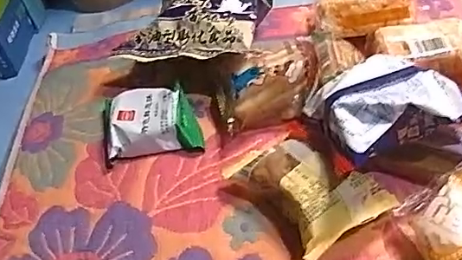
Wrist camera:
Q: Hey, quick question: would the green-and-white packet be too wide for the gripper if the fingers open to 8 cm?
A: No
Q: Move the green-and-white packet, not the camera: which way, horizontally, gets it centred in the image?
A: Right
